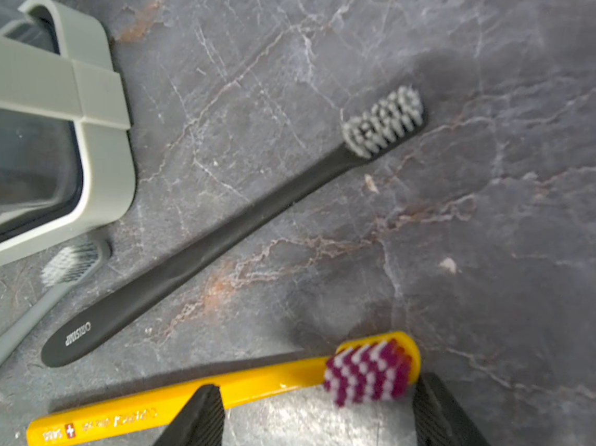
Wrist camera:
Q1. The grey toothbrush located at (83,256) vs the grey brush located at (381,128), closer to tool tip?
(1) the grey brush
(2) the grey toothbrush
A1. (1) the grey brush

